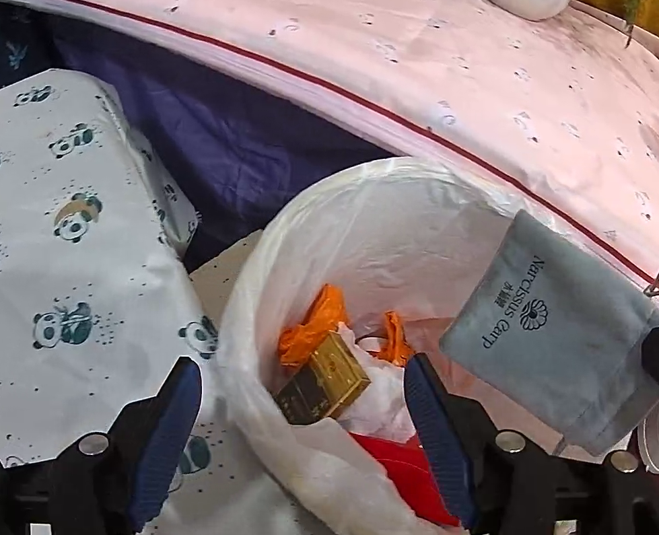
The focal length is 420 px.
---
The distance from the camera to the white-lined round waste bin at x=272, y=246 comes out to 8.3 inches.
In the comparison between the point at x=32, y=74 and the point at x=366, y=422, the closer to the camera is the point at x=366, y=422.
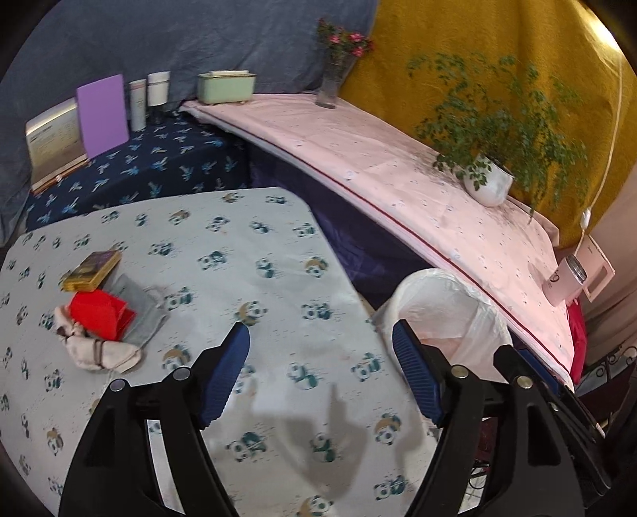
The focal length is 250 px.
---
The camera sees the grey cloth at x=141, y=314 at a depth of 8.6 inches.
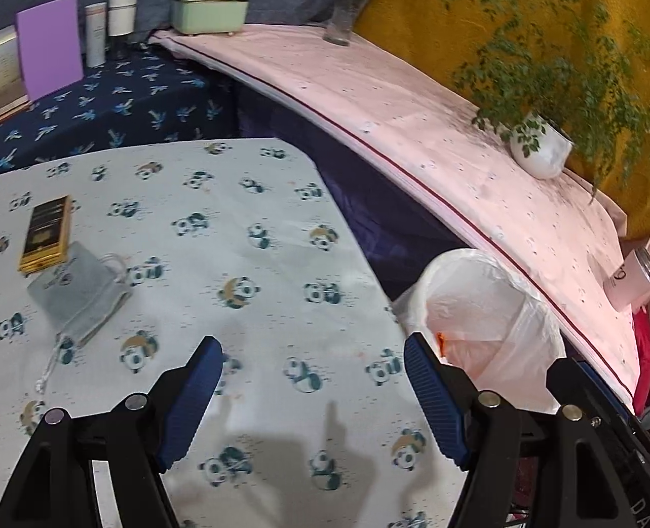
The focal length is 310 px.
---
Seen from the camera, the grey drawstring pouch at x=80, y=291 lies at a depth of 8.4 inches.
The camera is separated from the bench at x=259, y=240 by 12.2 inches.
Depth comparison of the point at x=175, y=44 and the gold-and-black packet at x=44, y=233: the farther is the point at x=175, y=44.
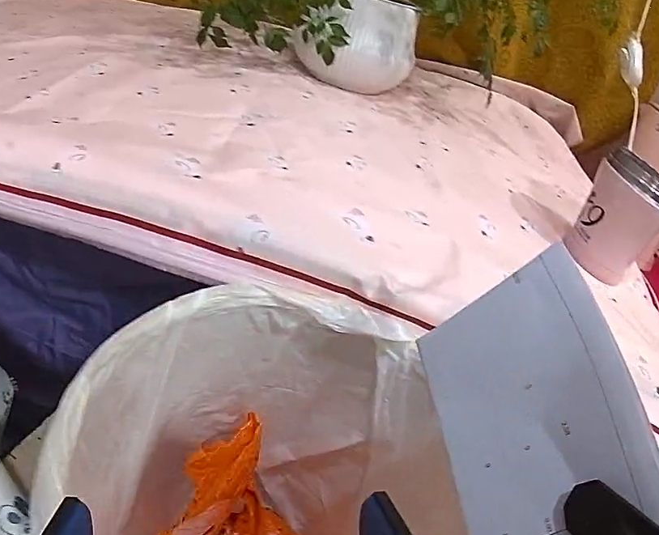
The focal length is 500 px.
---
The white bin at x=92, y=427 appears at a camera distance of 8.4 inches.
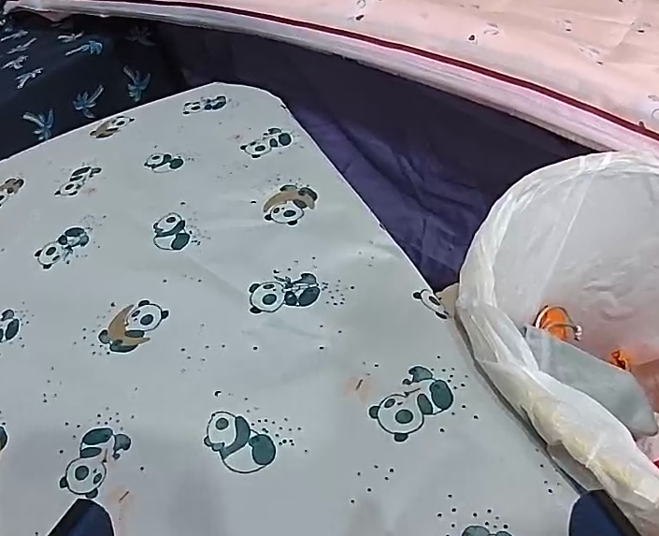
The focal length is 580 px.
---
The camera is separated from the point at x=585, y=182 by 13.0 inches.
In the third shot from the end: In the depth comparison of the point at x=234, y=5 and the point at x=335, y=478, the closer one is the point at x=335, y=478.
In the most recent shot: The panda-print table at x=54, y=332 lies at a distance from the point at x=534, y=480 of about 9.6 inches.
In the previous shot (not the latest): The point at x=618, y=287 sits 18.5 inches from the camera.
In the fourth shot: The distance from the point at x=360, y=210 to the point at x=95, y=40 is 18.7 inches.
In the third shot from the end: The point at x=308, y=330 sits 10.4 inches from the camera.
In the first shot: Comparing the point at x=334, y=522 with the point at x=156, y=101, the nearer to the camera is the point at x=334, y=522.
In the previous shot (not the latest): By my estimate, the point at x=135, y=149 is 13.3 inches from the camera.
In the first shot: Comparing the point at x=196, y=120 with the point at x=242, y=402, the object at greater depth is the point at x=196, y=120.
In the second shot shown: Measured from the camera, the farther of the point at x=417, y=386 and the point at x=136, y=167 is the point at x=136, y=167.
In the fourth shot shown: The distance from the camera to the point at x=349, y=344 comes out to 12.5 inches.
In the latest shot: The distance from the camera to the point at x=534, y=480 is 7.9 inches.
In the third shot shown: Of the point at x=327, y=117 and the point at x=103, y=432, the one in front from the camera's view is the point at x=103, y=432.
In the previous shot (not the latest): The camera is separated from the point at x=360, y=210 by 14.6 inches.
